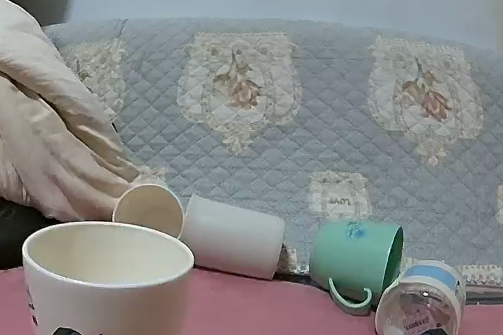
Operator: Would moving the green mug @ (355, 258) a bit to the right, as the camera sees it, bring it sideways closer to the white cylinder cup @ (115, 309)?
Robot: no
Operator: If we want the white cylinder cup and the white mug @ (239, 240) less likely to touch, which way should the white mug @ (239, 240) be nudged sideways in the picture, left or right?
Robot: right
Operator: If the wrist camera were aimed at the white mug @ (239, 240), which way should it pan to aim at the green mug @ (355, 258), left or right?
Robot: right
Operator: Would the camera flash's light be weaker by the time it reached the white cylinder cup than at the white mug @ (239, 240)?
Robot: no
